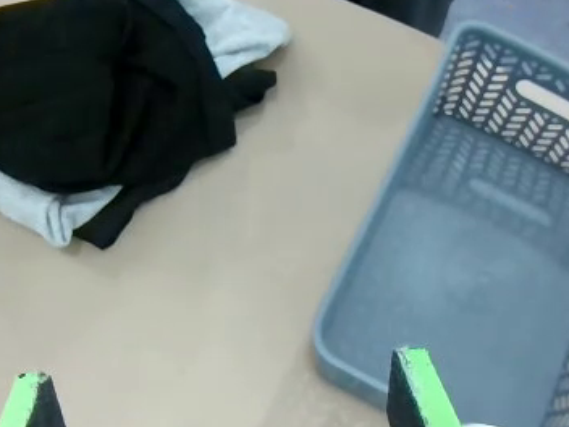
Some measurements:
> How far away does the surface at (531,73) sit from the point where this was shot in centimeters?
46 centimetres
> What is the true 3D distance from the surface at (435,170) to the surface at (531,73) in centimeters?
13 centimetres
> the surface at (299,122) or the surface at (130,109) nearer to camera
The surface at (130,109)
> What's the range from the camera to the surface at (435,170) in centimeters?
53 centimetres
